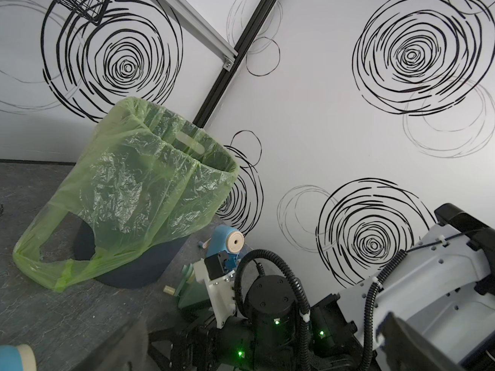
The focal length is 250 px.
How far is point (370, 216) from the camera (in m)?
0.71
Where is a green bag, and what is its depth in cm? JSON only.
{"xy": [147, 185], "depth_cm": 31.6}
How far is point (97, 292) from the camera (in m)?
0.38
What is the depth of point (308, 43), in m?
0.77
